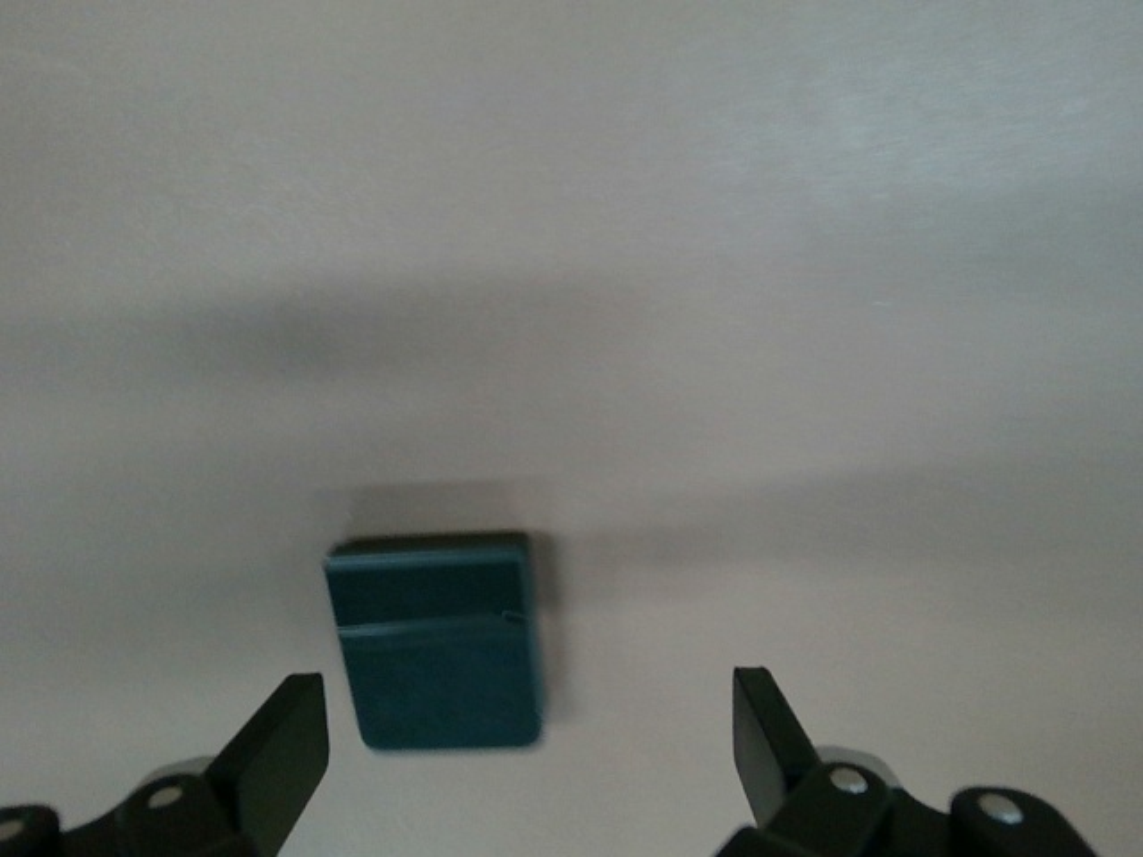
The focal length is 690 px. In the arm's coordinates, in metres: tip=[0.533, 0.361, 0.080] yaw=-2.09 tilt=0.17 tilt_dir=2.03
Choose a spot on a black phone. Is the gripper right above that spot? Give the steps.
Black phone: pixel (433, 640)
Going straight down, the gripper lands at: (565, 539)
Error right in the picture ~ -0.046 m
Error up in the picture ~ -0.033 m
Picture right, in the arm's axes = (cos(yaw), sin(yaw)) = (cos(-2.09), sin(-2.09)) = (-0.496, -0.868)
Picture up, in the arm's axes = (-sin(yaw), cos(yaw)) = (0.868, -0.496)
Move = error right * picture right + error up * picture up = -0.046 * (-0.496, -0.868) + (-0.033) * (0.868, -0.496) = (-0.006, 0.056) m
Goal = tip + move = (0.533, 0.361) + (-0.006, 0.056) = (0.527, 0.417) m
Length of the move = sqrt((-0.006)**2 + 0.056**2) = 0.056 m
Lined up (within 0.02 m)? 0.056 >= 0.02, so no
